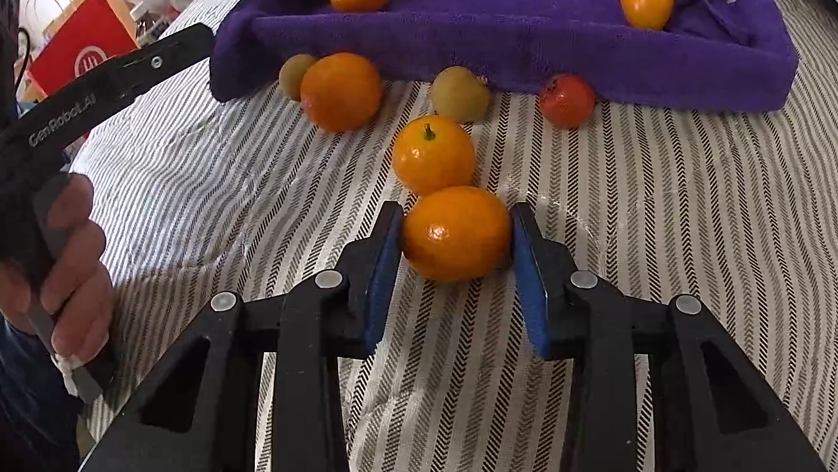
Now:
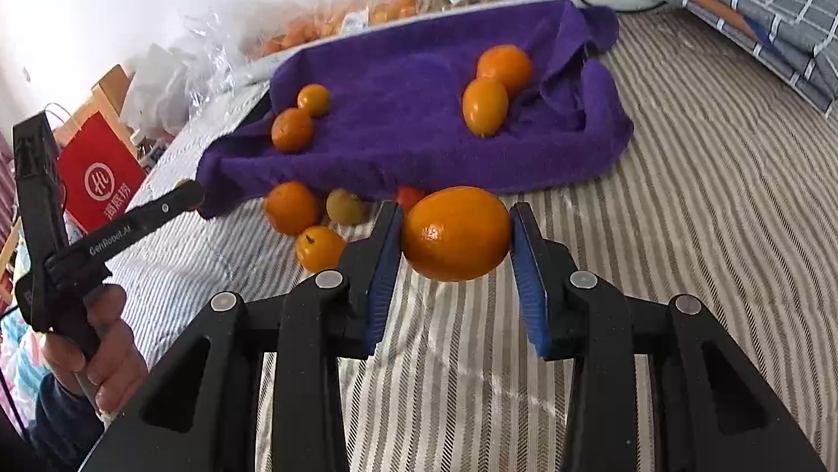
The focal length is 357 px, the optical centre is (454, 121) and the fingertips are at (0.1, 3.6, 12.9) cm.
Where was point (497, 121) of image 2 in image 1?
[666, 15]
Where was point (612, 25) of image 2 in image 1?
out of view
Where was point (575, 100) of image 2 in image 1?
[736, 19]
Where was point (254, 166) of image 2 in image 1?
[304, 27]
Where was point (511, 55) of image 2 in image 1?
out of view
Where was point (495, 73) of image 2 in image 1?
out of view
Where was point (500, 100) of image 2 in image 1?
out of view
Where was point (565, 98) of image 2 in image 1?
[726, 13]
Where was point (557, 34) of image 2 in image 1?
out of view
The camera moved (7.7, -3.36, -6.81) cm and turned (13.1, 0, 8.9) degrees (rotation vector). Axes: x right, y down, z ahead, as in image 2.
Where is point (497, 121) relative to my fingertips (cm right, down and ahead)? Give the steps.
Same point in image 1: (666, 15)
Lens distortion: too large to triangulate
Estimated depth ≈ 24.0 cm
Right of the camera = (x - centre x) · depth / focal length = (497 - 454) · 24.0 / 357 = 2.9 cm
Down from the camera = (y - centre y) · depth / focal length = (121 - 121) · 24.0 / 357 = 0.0 cm
From the fingertips = (right, down, depth) - fingertips = (2.9, 0.0, 24.0) - (0.1, 3.6, 12.9) = (2.8, -3.6, 11.1) cm
Between the fingers? no
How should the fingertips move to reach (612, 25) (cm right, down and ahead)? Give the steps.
Same point in image 1: out of view, so can't triangulate
Estimated depth ≈ 30.3 cm
Right of the camera ≈ 14.8 cm
Down from the camera ≈ -9.1 cm
From the fingertips = (right, down, depth) - fingertips = (14.8, -9.1, 30.3) - (0.1, 3.6, 12.9) = (14.7, -12.7, 17.4) cm
Between the fingers? no
